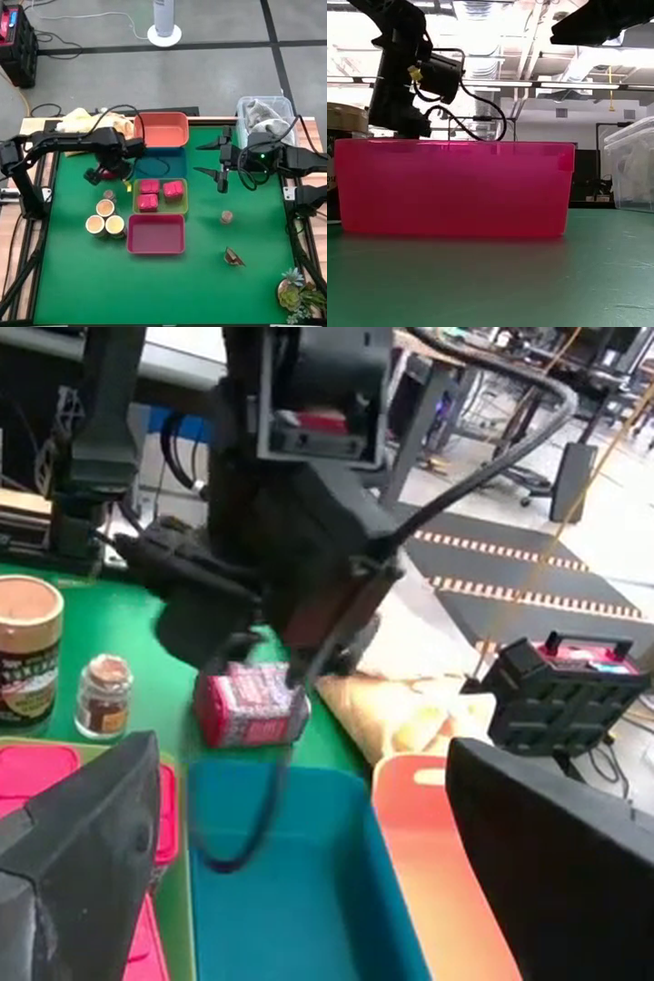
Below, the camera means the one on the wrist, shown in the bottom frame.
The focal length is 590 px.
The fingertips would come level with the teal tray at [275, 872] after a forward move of 238 mm.
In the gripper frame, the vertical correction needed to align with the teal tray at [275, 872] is 231 mm down.
